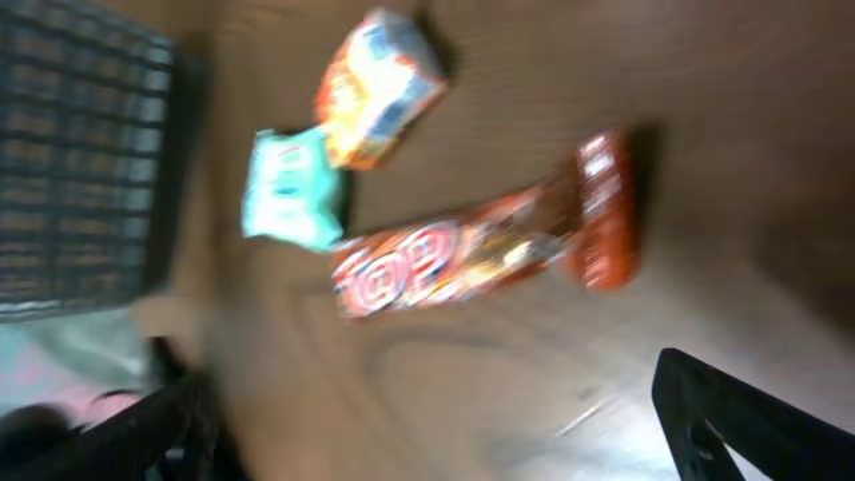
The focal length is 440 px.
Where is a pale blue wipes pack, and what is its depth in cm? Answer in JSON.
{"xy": [291, 195], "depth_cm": 27.8}
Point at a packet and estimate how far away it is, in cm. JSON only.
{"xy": [381, 84], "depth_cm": 20.9}
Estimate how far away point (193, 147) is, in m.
0.541
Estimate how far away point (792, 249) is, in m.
0.114
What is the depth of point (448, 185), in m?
0.211
